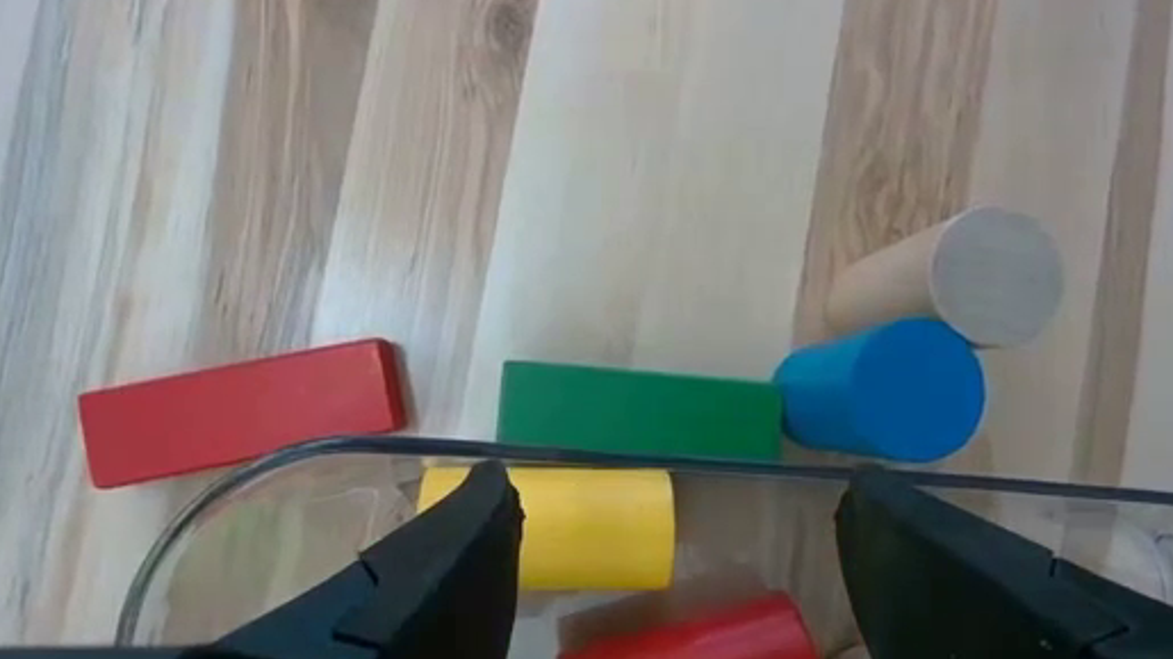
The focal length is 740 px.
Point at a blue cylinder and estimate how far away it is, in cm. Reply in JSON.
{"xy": [882, 388], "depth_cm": 14.9}
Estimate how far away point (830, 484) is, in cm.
20.9
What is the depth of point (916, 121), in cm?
21.5
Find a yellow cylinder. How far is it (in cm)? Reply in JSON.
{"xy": [597, 534], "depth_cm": 17.2}
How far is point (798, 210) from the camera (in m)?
0.21
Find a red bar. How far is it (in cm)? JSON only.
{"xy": [187, 422], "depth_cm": 18.1}
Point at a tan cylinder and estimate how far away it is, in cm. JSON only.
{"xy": [969, 274], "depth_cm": 15.2}
